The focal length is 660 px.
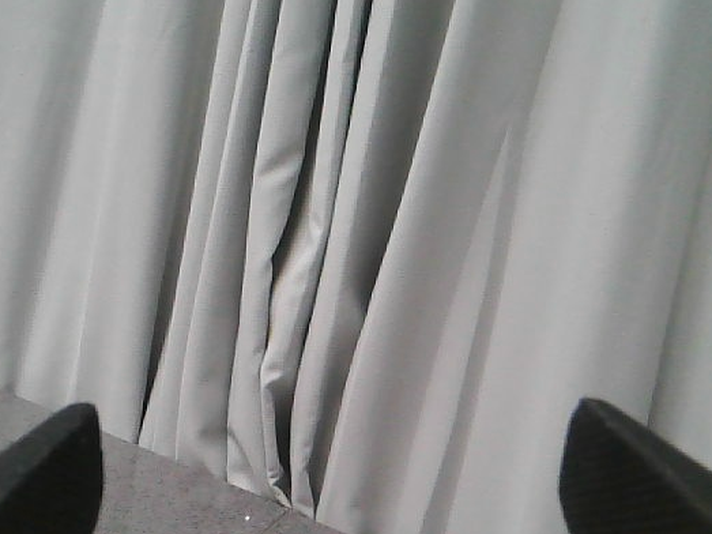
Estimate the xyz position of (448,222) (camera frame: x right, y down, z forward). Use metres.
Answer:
(0.090, -0.043, 0.651)

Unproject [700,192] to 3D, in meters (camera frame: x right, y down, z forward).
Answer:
(0.304, -0.065, 0.598)

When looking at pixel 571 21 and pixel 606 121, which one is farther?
pixel 571 21

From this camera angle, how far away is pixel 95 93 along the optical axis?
81.3 centimetres

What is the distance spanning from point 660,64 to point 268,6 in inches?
14.68

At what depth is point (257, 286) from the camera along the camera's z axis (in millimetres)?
677

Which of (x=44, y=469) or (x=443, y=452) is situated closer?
(x=44, y=469)

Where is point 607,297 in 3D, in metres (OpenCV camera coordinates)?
(0.220, 0.027, 0.590)

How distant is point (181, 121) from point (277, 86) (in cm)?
14.3

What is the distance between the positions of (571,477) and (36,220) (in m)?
0.840

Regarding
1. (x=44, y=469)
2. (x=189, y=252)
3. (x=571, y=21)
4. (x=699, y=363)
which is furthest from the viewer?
(x=189, y=252)

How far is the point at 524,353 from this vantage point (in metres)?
0.647

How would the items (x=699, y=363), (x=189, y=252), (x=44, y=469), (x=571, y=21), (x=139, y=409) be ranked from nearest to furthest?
1. (x=44, y=469)
2. (x=699, y=363)
3. (x=571, y=21)
4. (x=189, y=252)
5. (x=139, y=409)

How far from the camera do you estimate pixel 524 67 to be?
65.0 centimetres

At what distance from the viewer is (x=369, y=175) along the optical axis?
646mm

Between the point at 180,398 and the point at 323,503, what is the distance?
0.192 metres

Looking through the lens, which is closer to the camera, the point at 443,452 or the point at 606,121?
the point at 606,121

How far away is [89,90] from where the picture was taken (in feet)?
2.696

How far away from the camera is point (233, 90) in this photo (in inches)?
27.19

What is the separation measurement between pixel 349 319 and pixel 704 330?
320 millimetres

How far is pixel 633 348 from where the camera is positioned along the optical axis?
0.589 meters

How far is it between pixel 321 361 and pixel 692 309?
1.121ft

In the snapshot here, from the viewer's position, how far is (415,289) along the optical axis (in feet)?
2.143
